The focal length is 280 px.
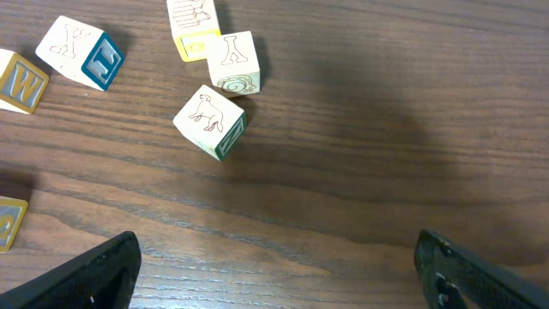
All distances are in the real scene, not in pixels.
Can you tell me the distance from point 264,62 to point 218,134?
77mm

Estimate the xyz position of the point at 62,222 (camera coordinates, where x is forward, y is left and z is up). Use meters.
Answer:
(0.168, 0.128, -0.042)

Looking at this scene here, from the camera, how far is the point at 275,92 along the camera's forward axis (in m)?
0.198

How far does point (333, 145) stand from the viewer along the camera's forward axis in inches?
7.49

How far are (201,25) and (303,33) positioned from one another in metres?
0.079

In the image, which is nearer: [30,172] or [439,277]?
[439,277]

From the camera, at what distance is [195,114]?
0.522 feet

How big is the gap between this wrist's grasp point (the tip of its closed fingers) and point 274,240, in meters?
0.080

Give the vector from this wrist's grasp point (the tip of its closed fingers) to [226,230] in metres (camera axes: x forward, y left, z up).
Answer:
(0.077, 0.028, -0.013)

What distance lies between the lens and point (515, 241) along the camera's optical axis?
18.1cm

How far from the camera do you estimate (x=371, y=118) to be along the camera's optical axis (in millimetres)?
197

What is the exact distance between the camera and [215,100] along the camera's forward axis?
6.36 inches

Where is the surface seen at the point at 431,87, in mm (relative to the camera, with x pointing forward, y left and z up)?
(207, -120, 49)

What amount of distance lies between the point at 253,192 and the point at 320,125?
0.065 metres

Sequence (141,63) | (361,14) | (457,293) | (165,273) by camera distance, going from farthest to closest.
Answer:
(361,14), (141,63), (165,273), (457,293)

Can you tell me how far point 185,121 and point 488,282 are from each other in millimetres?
145

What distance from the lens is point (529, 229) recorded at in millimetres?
183

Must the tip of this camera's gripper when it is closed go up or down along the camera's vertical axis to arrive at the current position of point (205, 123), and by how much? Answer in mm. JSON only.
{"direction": "up", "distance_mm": 52}

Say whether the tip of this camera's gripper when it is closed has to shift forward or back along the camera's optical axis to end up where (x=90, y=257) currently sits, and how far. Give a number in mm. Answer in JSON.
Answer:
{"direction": "back", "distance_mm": 22}

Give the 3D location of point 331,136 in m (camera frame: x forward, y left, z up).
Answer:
(0.192, -0.041, 0.012)

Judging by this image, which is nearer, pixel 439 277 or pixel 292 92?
pixel 439 277

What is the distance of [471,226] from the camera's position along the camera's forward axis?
182mm

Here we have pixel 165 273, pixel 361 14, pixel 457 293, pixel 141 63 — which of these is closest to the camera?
pixel 457 293

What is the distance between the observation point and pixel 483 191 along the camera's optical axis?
188 mm

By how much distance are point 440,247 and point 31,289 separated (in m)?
0.104

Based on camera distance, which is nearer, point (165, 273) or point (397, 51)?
point (165, 273)
